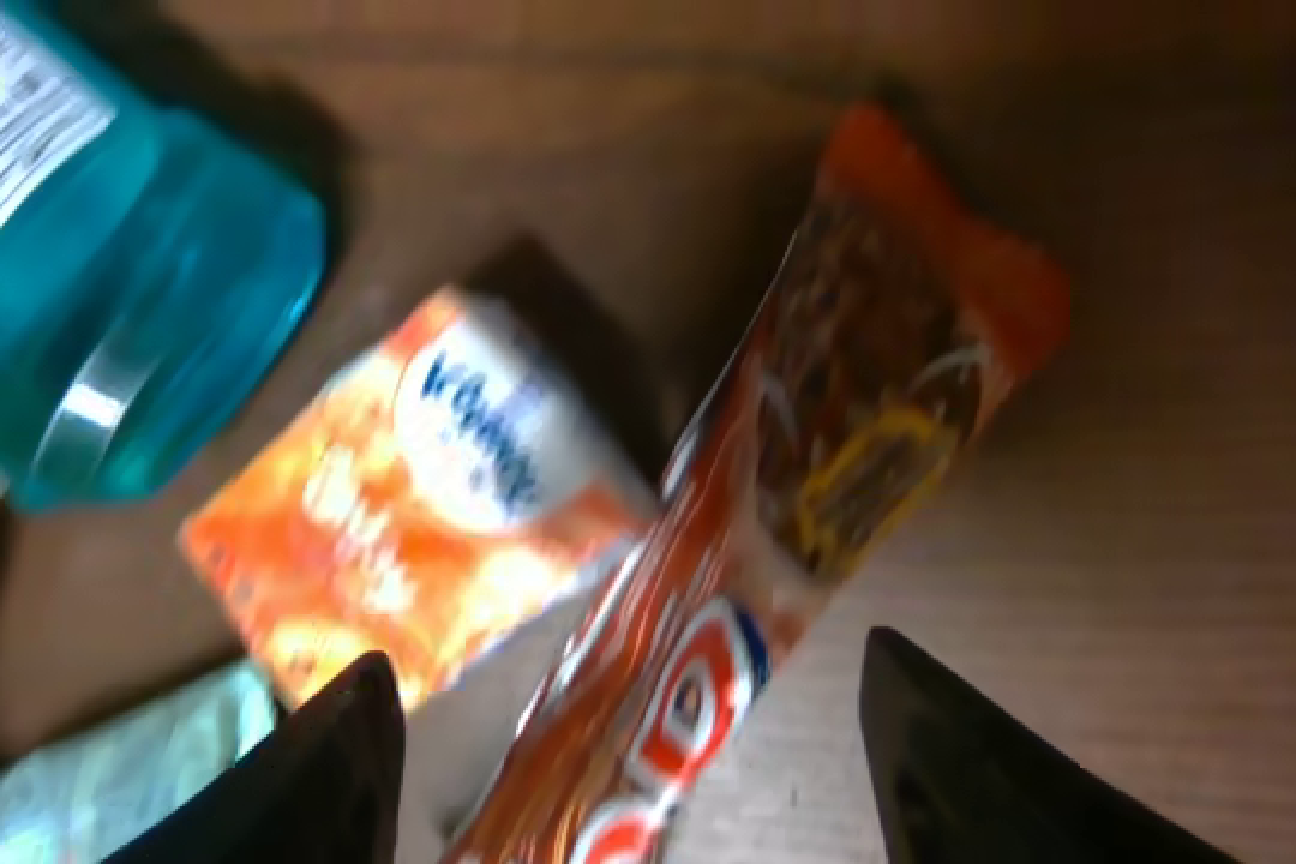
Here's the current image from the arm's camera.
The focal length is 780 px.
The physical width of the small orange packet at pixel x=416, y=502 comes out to 2 in.
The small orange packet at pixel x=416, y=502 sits 5 in from the camera.
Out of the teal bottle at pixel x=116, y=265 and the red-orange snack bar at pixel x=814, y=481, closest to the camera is the red-orange snack bar.
